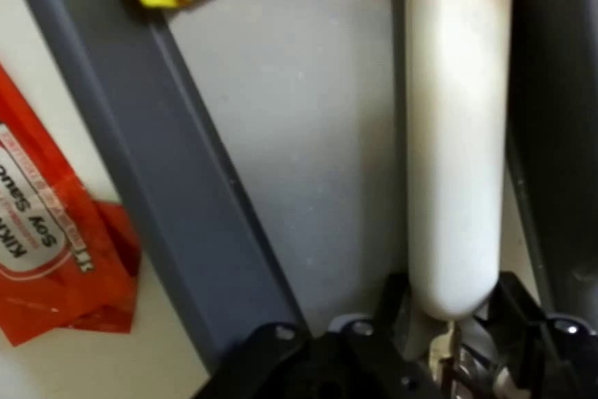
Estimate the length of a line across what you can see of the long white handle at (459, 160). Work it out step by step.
Physical size ~ 2.7 cm
Edge pixels: (409, 160), (504, 160)
Size in pixels = 504 - 409 = 95 px
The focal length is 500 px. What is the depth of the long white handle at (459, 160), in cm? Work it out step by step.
Distance from the camera = focal length * physical size / size in pixels = 500 * 2.7 / 95 = 14.2 cm
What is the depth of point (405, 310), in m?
0.163
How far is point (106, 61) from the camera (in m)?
0.108
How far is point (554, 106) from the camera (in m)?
0.140
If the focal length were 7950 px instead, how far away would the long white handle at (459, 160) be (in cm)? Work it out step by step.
Distance from the camera = focal length * physical size / size in pixels = 7950 * 2.7 / 95 = 225.9 cm
